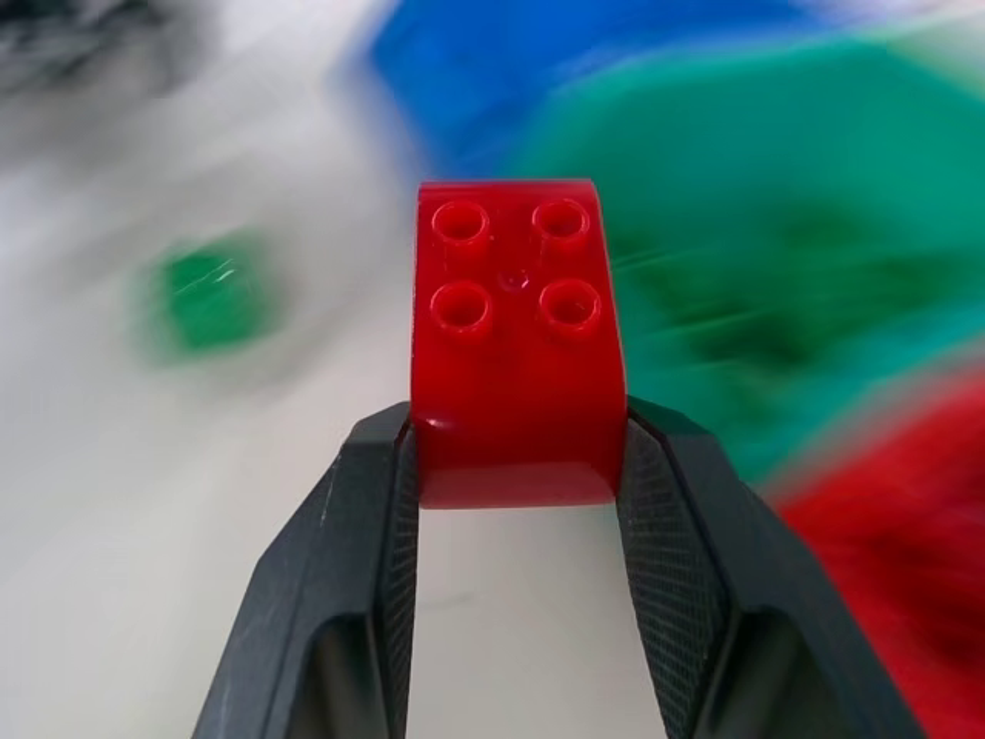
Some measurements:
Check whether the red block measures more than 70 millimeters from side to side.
No
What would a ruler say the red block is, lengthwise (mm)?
55
